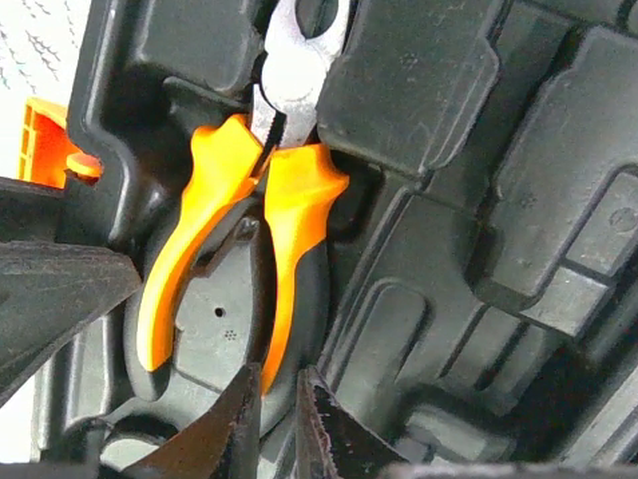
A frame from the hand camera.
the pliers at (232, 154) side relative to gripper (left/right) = Left
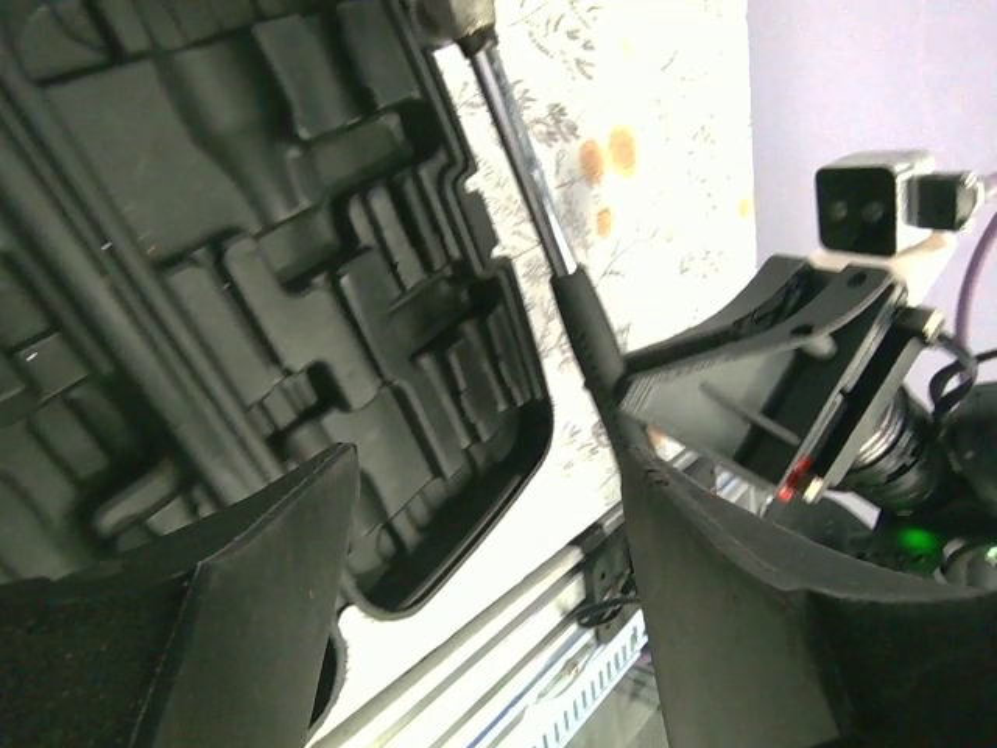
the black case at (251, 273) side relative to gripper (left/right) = Left
